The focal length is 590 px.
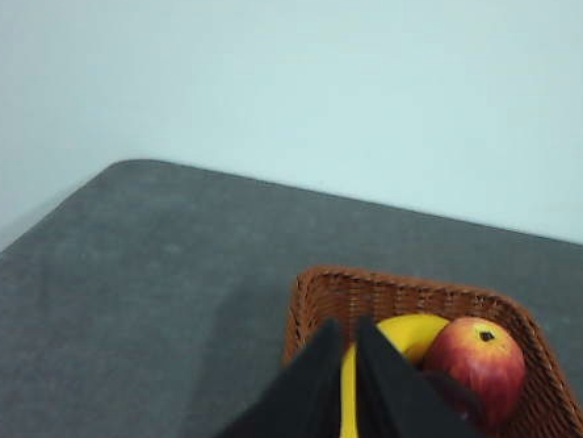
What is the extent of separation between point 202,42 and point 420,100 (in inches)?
10.49

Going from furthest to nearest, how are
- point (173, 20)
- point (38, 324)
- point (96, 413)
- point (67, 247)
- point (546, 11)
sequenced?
point (173, 20) > point (546, 11) > point (67, 247) > point (38, 324) > point (96, 413)

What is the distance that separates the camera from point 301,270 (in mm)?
602

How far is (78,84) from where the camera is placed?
746mm

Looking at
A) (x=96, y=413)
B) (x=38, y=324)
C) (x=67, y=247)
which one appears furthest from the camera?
(x=67, y=247)

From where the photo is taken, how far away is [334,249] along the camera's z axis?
650 mm

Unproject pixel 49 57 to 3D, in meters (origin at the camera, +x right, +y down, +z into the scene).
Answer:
(-0.286, -0.193, 0.734)

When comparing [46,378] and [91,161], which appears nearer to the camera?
[46,378]

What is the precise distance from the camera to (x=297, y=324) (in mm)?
416

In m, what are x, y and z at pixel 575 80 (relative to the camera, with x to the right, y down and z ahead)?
(0.333, -0.162, 0.668)

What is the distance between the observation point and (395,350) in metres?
0.106

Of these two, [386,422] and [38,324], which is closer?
[386,422]

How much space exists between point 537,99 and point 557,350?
0.303 m

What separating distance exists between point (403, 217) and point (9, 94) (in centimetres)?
50.8

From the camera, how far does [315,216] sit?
0.717 meters

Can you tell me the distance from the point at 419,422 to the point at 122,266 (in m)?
0.513

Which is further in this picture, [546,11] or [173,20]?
[173,20]

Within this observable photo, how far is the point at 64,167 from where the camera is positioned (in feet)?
2.631

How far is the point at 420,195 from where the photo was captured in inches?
29.99

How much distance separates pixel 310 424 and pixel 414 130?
0.668 m

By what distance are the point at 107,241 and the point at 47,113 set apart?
0.259 metres

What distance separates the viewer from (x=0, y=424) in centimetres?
39.2

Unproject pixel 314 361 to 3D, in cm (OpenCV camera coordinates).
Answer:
(0.4, 2.4, 10.2)
